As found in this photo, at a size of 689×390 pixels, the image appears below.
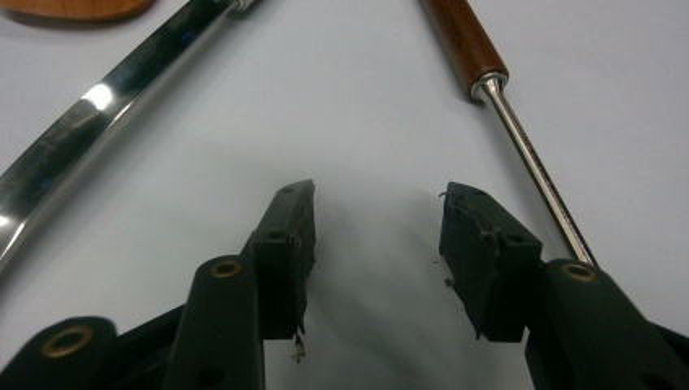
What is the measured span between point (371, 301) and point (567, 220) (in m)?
0.069

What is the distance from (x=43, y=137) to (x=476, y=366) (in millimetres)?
145

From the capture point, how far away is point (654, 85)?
0.165 m

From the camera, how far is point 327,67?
0.154 meters

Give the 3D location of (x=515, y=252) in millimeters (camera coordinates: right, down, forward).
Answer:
(33, 11, 67)

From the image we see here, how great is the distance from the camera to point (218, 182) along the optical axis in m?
0.121

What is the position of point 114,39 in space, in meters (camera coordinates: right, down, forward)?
(-0.101, -0.068, 0.154)

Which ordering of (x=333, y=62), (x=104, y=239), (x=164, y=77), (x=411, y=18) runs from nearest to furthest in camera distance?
(x=104, y=239) → (x=164, y=77) → (x=333, y=62) → (x=411, y=18)

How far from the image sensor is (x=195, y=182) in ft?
0.395

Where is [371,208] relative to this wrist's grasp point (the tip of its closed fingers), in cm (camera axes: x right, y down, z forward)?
(0.0, -0.2, 0.8)

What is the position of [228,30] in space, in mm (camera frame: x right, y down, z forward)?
(-53, -76, 163)

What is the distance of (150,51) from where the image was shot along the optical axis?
0.130 metres

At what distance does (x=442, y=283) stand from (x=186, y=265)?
79 millimetres

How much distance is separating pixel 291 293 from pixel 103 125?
92mm

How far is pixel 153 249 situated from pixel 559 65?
0.620ft

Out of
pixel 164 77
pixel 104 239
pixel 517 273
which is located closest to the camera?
pixel 517 273

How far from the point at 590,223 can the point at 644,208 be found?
24 mm

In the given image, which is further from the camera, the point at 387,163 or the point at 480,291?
the point at 387,163

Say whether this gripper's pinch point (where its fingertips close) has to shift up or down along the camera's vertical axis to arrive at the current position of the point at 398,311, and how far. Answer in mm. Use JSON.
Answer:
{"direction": "down", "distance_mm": 28}

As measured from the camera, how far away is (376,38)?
16.7 centimetres

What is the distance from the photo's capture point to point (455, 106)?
148mm

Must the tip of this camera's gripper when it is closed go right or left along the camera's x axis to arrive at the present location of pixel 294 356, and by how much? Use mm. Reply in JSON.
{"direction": "left", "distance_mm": 22}

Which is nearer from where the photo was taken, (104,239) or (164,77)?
(104,239)

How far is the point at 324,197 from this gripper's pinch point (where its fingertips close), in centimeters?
1.9

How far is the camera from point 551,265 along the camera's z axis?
2.61 inches

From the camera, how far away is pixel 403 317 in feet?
0.338
